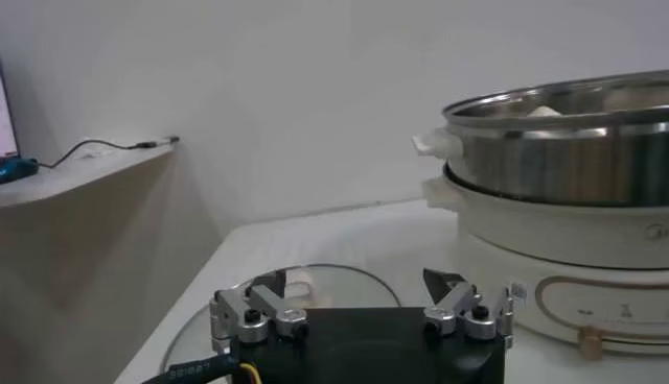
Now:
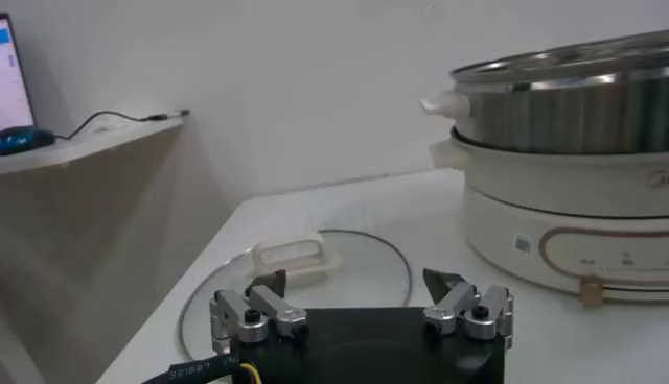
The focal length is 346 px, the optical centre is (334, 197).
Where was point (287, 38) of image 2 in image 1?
[279, 67]
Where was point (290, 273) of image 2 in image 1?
hidden
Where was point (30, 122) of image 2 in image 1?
[14, 149]
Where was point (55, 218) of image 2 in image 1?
[38, 246]
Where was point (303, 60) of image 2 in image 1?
[295, 88]
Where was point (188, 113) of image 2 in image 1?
[178, 139]
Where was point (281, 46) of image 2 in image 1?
[273, 75]
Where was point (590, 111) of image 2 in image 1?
[583, 162]
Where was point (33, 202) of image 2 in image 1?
[15, 230]
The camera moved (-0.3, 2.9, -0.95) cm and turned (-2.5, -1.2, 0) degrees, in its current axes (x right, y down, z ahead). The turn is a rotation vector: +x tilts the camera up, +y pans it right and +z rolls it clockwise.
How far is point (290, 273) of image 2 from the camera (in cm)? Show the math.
Same point in image 1: hidden, so can't triangulate
Depth ≈ 42.9 cm
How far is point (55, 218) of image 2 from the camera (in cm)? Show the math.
Same point in image 1: (38, 246)
Lens distortion: small
Without the rotation = (38, 246) rotated by (2.5, 1.2, 0) degrees = (52, 230)
Shift in y = 230 − 218 = 12 px
Pixels from centre = 230 − 197 = 33 px
Depth = (focal length × move down − pixels from centre × move ahead) ÷ shift = (346 × 2.9 − 33 × (-0.95)) ÷ 12 = (1003.4 − (-31.35)) ÷ 12 = 1034.75 ÷ 12 = 86.2 cm
